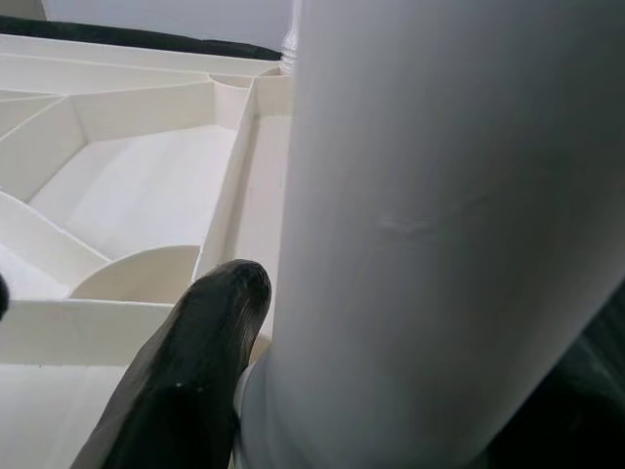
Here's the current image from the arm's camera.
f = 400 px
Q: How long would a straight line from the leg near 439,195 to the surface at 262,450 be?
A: 48 mm
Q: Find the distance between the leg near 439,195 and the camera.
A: 45 mm
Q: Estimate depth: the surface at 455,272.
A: 48 mm
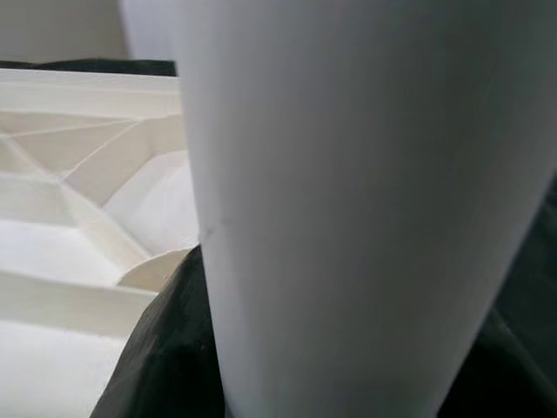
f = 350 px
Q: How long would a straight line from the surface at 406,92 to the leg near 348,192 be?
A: 14 mm
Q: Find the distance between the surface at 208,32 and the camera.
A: 47 mm
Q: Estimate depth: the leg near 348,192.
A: 47 mm
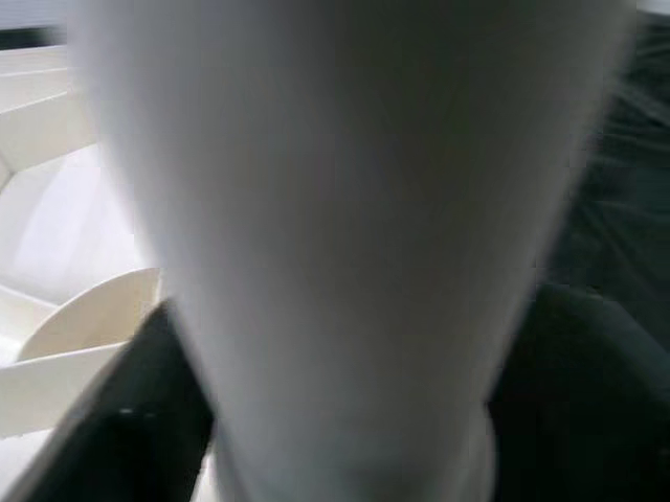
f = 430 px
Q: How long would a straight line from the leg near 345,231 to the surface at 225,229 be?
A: 15 mm
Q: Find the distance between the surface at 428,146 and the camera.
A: 42 mm
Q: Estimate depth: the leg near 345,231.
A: 47 mm
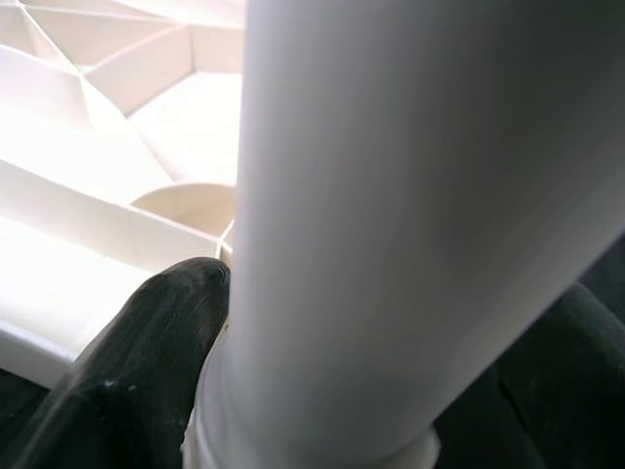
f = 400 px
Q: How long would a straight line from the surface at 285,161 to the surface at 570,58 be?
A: 30 mm
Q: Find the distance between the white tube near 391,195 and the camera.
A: 43 mm
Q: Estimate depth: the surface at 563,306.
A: 65 mm
